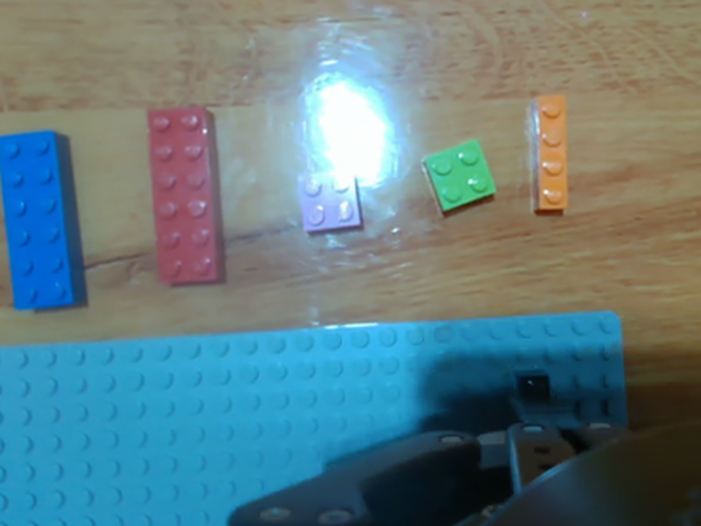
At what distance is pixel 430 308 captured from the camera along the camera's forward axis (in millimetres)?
224

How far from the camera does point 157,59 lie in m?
0.23

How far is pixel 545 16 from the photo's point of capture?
0.22m

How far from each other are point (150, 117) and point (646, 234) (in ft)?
0.47

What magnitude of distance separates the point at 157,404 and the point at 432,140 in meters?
0.11

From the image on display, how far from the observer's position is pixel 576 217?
0.22 metres

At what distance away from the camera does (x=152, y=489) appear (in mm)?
227

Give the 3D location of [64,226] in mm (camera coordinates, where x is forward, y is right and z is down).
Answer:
(222, -78, -10)

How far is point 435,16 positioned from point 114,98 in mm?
95

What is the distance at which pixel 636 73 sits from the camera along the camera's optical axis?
0.723 ft

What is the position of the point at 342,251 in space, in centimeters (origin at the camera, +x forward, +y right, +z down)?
(22.6, -0.2, -0.3)

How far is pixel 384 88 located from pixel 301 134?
0.03 meters

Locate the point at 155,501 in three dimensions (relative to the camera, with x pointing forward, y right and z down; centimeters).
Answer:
(22.7, -5.5, 6.7)

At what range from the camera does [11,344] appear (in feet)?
0.76

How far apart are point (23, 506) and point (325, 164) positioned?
5.04 inches

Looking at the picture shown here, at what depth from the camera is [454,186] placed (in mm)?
215

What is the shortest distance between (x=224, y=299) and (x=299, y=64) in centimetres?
7.1

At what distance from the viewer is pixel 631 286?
221 mm
